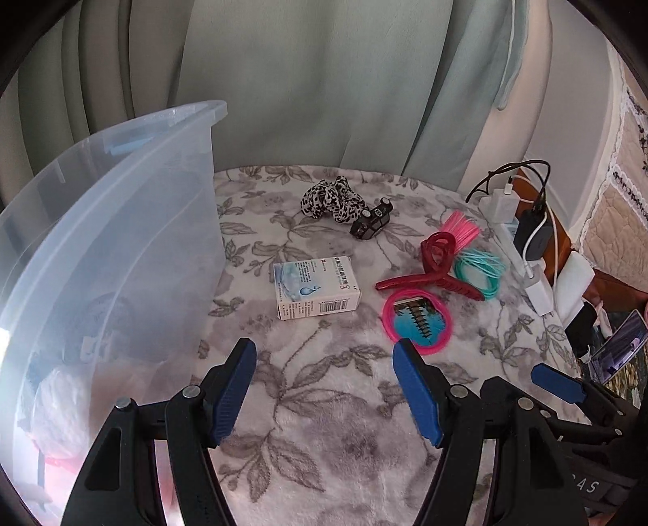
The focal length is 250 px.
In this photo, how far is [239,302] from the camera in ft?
0.74

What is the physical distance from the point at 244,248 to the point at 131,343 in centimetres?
18.9

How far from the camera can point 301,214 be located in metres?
0.32

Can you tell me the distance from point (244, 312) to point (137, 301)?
123mm

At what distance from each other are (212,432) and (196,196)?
152mm

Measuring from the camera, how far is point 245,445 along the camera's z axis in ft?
0.47

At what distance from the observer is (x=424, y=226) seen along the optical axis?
32.6 centimetres

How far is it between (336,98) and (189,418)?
39.8 centimetres

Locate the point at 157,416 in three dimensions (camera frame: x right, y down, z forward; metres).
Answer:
(-0.058, 0.048, 0.063)

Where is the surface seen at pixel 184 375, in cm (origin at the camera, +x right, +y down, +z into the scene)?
(-10.9, 7.7, 16.3)

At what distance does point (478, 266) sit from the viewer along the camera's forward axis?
0.27 meters

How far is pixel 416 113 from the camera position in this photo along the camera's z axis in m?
0.29

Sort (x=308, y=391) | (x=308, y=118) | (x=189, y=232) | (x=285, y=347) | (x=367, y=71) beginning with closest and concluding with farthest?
(x=189, y=232) → (x=308, y=391) → (x=285, y=347) → (x=367, y=71) → (x=308, y=118)

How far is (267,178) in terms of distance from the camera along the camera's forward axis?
38.1 centimetres

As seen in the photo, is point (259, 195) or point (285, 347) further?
point (259, 195)

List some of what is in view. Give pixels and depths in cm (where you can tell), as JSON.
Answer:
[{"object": "leopard scrunchie", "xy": [334, 200], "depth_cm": 27.1}, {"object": "small black clip", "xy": [371, 220], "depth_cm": 27.8}, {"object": "white box", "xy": [317, 288], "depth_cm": 21.0}, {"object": "pink round mirror", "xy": [417, 321]}]

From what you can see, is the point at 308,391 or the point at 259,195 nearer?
the point at 308,391

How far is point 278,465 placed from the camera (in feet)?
0.45
